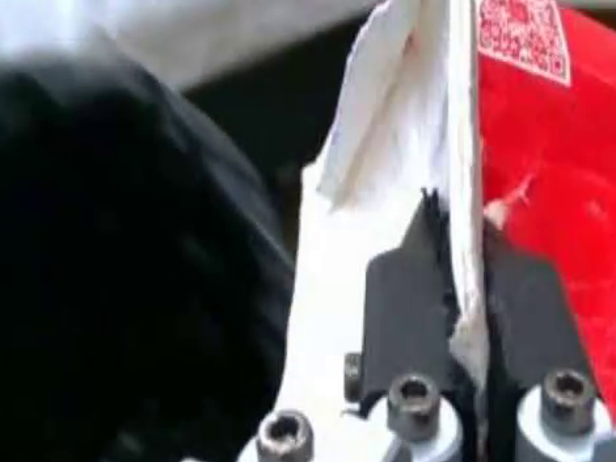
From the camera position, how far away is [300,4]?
35.95 inches

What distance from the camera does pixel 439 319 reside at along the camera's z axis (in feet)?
0.348

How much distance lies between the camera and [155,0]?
77.0 centimetres

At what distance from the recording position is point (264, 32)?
89.3cm

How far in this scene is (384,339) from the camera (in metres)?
0.103

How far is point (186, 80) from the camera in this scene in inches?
32.46

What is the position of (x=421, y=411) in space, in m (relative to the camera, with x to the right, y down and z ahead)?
(0.016, 0.019, 0.088)

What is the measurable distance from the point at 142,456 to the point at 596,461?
1.151ft

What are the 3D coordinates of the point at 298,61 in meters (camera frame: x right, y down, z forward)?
(-0.011, -0.188, 0.956)

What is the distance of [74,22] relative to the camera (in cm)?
70.8

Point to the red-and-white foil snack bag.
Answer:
[560,163]

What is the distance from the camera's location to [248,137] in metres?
0.920
